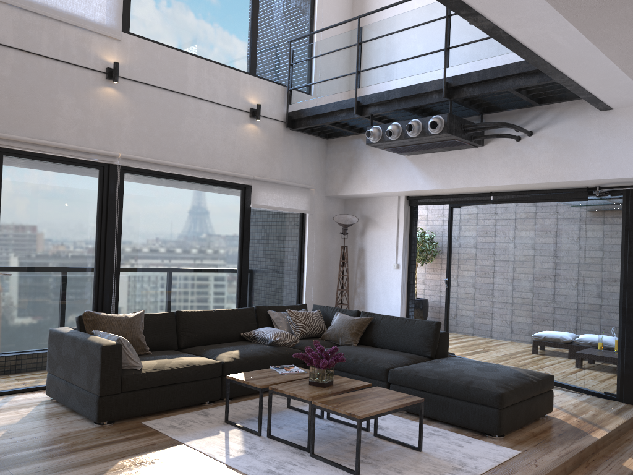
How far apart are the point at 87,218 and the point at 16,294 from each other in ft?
2.92

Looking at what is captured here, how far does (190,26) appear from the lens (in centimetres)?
579

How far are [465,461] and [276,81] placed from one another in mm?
4832

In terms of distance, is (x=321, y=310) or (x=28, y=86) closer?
(x=28, y=86)

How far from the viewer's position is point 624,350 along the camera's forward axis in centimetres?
518

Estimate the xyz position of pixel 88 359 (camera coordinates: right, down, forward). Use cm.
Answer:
(-166, 82, 398)

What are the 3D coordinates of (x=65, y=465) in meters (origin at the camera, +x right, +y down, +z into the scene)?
(-1.45, 1.27, 3.17)

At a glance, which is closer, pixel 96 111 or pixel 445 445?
pixel 445 445

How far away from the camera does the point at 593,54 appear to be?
3601 mm

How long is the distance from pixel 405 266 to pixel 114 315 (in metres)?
3.64

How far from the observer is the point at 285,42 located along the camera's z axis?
677 centimetres

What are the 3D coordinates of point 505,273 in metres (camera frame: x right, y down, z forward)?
(2.24, 0.33, 6.49)

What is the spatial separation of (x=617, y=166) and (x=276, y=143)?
3.64 m

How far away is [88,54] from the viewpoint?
4953 mm

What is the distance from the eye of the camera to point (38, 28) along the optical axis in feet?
15.2

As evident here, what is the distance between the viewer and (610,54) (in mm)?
2436

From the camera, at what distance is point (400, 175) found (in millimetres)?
6395

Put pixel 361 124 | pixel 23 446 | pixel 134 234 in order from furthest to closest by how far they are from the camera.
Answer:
pixel 361 124 > pixel 134 234 > pixel 23 446

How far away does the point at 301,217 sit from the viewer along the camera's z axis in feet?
23.1

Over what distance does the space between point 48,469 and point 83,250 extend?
2368 millimetres

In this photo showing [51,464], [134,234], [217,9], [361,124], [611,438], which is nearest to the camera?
[51,464]

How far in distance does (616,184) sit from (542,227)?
106cm

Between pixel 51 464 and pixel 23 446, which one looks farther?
pixel 23 446
